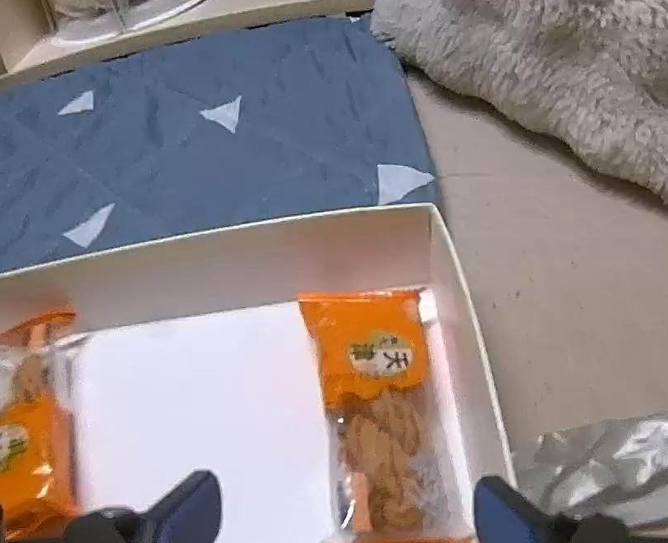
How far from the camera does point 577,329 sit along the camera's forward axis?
0.30 meters

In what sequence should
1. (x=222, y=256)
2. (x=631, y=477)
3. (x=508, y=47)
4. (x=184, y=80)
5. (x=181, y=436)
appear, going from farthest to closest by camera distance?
(x=184, y=80), (x=508, y=47), (x=222, y=256), (x=181, y=436), (x=631, y=477)

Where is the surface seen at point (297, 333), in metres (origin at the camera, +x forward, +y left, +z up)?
(0.302, 0.018, -0.031)

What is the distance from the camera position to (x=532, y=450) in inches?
9.79

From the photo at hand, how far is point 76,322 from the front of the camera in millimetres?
319

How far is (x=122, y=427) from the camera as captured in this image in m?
0.28

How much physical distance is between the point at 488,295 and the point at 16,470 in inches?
9.99

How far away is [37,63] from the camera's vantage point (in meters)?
0.56

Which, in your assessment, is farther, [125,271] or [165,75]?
[165,75]

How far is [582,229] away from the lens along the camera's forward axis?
1.147 ft

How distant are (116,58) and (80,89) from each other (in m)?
0.07

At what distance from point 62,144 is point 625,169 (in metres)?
0.42

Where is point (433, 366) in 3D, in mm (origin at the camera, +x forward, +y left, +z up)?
(278, -46, -44)

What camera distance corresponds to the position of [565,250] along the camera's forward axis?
0.34 meters

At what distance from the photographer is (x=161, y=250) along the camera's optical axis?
29.8 cm

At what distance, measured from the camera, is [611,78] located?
33.0cm

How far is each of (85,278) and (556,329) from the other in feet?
0.82

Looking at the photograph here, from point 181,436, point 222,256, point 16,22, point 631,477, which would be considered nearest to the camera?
point 631,477

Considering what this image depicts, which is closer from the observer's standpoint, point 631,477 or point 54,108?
point 631,477

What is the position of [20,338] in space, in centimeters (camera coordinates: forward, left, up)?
(29.8, 16.9, -3.2)

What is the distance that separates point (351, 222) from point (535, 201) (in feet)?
0.47

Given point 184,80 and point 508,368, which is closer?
point 508,368

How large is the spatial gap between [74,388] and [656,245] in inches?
13.56
